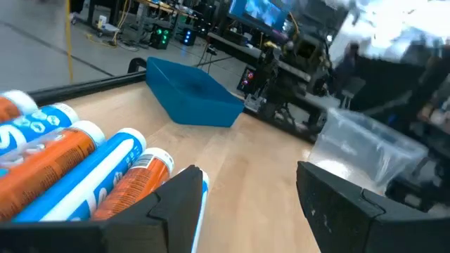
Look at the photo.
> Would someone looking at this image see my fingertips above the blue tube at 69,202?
yep
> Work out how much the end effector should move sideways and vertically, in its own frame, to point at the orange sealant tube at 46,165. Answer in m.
0.184 metres to the left; 0.051 metres down
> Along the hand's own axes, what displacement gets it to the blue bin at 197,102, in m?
0.072 metres to the left; 0.054 metres down; 0.367 metres forward
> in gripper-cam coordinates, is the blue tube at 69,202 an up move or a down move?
down
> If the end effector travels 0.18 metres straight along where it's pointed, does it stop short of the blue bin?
yep
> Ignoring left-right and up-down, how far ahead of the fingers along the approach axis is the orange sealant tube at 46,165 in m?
around 0.094 metres
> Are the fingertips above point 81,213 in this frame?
yep
